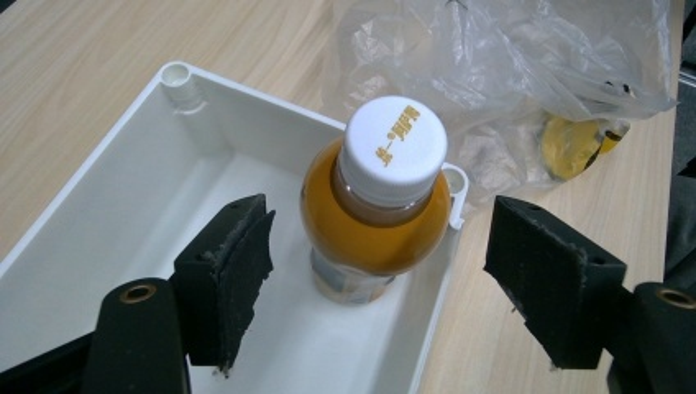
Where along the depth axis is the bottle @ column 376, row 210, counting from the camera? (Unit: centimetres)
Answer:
It's roughly 11.2 centimetres from the lens.
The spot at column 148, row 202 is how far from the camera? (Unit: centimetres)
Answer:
Around 23.6 centimetres.
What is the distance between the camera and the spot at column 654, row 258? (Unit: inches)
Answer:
It's roughly 10.4 inches from the lens.
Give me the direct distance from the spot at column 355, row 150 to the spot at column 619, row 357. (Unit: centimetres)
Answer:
About 7.3 centimetres, straight-line.
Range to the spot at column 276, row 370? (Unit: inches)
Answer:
Close to 8.8 inches.
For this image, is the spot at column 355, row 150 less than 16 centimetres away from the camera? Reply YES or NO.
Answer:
YES
